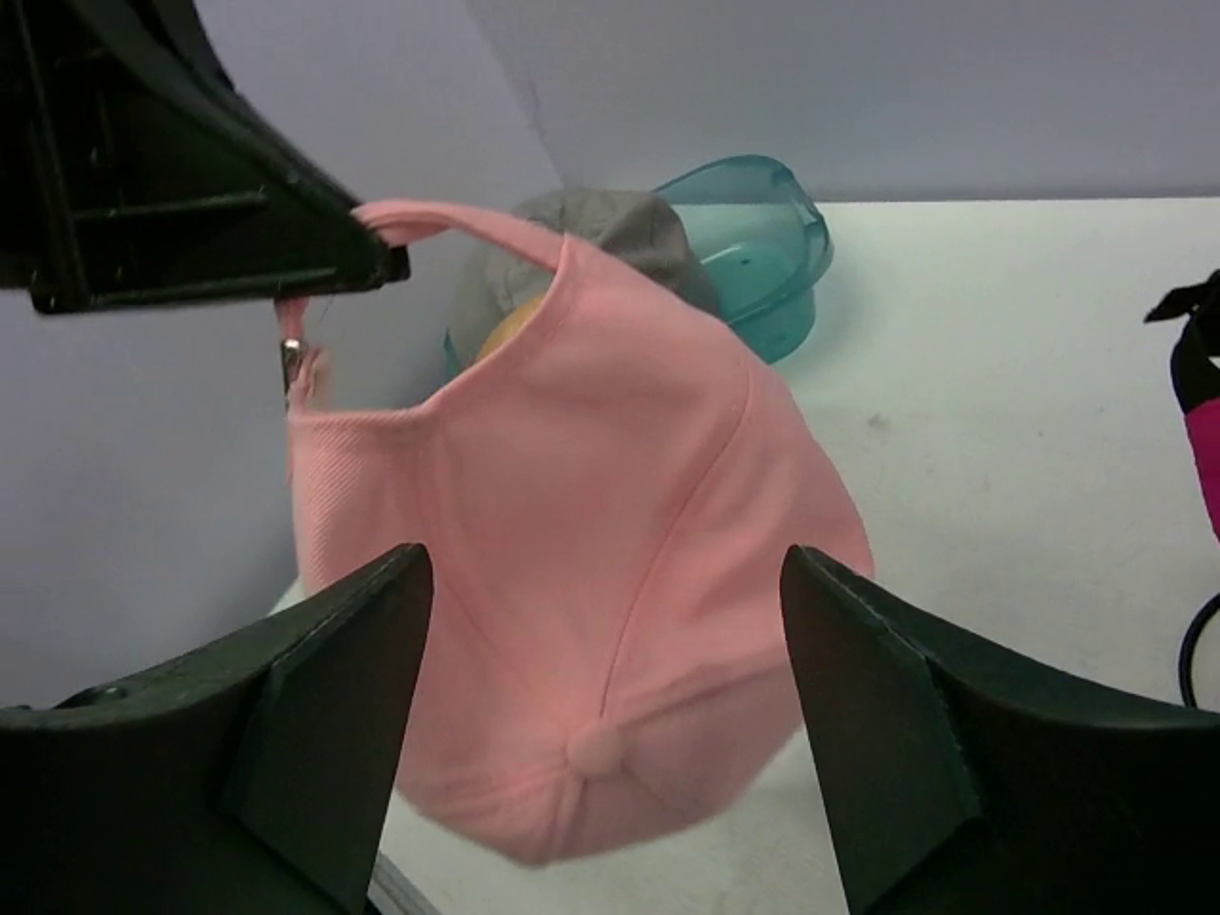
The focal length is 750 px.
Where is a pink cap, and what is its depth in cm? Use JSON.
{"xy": [607, 487], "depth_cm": 21.6}
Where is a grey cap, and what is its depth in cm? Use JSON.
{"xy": [633, 227], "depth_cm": 59.0}
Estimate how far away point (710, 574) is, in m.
0.216
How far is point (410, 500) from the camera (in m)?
0.201
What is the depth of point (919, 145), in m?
0.657
